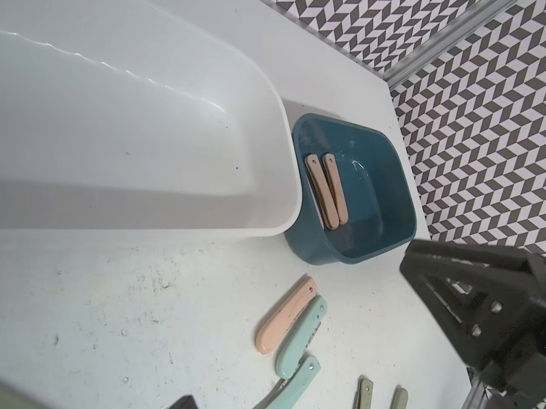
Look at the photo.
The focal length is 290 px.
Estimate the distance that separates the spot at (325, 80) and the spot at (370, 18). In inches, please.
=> About 6.6 inches
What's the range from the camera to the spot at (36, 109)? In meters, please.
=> About 0.244 meters
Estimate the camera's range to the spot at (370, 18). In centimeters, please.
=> About 57.0 centimeters
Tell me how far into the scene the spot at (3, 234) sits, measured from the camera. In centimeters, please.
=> About 15.5 centimeters
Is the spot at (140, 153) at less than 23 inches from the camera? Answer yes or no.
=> Yes
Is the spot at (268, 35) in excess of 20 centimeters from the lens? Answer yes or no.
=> Yes
